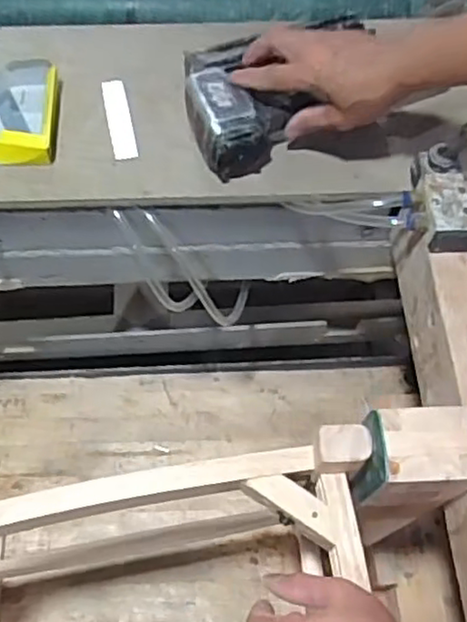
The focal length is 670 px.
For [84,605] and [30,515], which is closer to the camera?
[30,515]

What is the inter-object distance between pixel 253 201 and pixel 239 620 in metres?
0.568

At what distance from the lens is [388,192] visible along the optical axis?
698 millimetres

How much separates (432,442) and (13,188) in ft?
1.551

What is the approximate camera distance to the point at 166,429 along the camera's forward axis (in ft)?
3.300

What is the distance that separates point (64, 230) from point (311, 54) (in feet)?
1.043

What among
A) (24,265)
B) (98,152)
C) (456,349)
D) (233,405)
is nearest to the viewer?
(456,349)

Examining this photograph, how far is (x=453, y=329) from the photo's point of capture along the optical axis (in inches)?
24.07

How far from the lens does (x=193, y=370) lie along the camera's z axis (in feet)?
3.479

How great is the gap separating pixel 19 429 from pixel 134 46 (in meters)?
0.568

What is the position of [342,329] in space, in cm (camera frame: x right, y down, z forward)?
(17.4, 3.0, 107.3)

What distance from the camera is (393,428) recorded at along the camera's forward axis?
54.4cm

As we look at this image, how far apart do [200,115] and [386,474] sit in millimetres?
392

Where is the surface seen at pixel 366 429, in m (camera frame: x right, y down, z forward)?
(0.109, 0.098, 0.548)

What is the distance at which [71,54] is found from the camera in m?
0.782

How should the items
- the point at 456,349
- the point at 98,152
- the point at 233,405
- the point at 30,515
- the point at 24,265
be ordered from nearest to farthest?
the point at 30,515 < the point at 456,349 < the point at 98,152 < the point at 24,265 < the point at 233,405

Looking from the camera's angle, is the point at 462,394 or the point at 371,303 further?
the point at 371,303

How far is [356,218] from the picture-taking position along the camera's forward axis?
26.49 inches

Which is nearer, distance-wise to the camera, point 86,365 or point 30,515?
point 30,515

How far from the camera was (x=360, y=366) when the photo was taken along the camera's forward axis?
1.091m

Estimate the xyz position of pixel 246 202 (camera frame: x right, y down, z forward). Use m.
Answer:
(0.013, -0.113, 0.704)

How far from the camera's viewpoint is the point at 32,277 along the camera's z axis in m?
0.817

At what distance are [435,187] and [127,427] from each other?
0.574m
